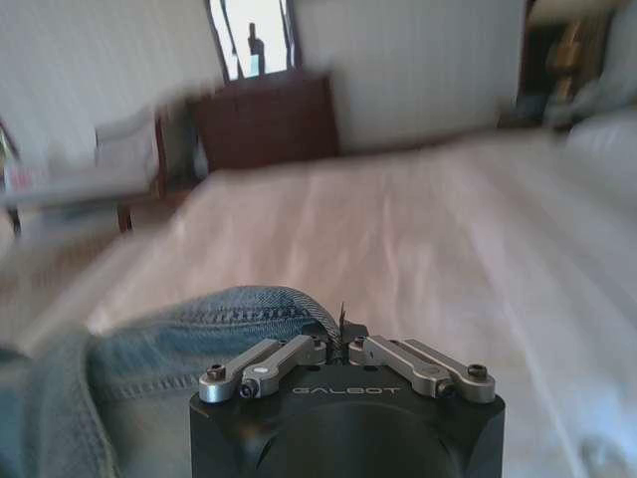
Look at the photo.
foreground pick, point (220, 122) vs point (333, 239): point (333, 239)
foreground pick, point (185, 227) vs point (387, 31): point (185, 227)
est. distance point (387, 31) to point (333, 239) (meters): 2.68
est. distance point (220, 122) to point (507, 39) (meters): 2.42
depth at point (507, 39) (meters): 3.13
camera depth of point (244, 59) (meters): 3.33
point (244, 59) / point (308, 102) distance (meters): 0.79
